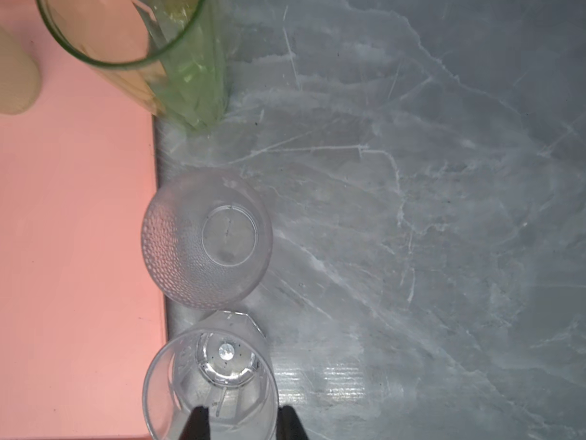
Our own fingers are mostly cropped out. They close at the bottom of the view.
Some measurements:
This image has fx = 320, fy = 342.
Along the tool axis, the tray @ (x=23, y=316) sits beyond the tool tip by 17.3 cm.
The lateral offset of the tray @ (x=23, y=316) from the gripper fingertips is 20.9 cm left.
